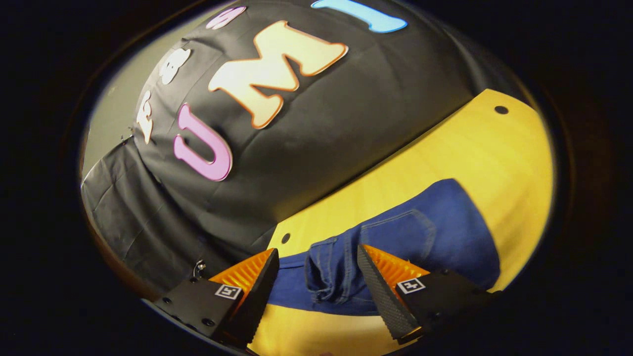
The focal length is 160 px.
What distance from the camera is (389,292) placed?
62mm

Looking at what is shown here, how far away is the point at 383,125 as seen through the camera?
0.376 m

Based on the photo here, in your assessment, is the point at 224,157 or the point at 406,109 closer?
the point at 406,109

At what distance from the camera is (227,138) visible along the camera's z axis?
1.445 feet

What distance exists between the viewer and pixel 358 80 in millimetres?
305

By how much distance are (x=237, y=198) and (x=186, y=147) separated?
334 mm

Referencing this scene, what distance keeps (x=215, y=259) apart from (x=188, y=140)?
0.741 meters

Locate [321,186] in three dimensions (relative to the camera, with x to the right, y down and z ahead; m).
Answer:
(0.014, 0.015, 0.510)

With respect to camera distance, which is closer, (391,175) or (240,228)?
(391,175)

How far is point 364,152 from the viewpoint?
17.01 inches

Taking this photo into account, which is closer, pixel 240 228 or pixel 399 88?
pixel 399 88

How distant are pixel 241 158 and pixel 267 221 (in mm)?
315

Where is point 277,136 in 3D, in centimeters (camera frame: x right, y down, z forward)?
(-11.0, -14.6, 42.0)

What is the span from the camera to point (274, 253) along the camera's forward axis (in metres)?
0.129

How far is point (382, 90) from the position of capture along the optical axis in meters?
0.315

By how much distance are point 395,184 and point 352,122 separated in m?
0.206

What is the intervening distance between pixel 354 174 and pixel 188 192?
780mm

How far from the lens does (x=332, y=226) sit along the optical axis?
15.72 inches

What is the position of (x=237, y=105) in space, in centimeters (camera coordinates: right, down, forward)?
(-23.7, -25.8, 37.7)

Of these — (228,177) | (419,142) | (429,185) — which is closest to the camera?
(429,185)

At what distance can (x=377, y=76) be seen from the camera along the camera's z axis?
0.950 feet

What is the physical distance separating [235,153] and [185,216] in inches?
25.50

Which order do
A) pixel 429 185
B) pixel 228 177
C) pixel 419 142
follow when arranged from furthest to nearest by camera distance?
1. pixel 228 177
2. pixel 419 142
3. pixel 429 185
